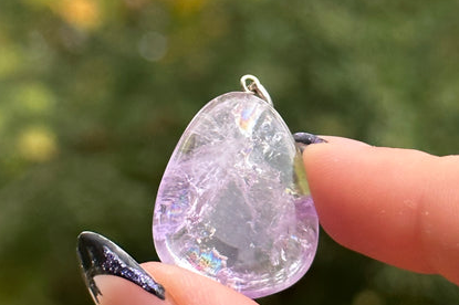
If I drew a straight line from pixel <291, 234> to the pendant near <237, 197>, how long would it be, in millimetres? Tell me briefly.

8 millimetres

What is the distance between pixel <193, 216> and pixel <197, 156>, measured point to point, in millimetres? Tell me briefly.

Roughly 8 millimetres in a straight line.

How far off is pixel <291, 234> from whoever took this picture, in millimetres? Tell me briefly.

About 141 millimetres.

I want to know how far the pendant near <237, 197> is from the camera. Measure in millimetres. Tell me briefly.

Depth: 140 millimetres.

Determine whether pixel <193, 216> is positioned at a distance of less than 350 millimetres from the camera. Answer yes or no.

Yes.

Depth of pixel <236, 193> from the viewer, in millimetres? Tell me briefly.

Approximately 140 millimetres.

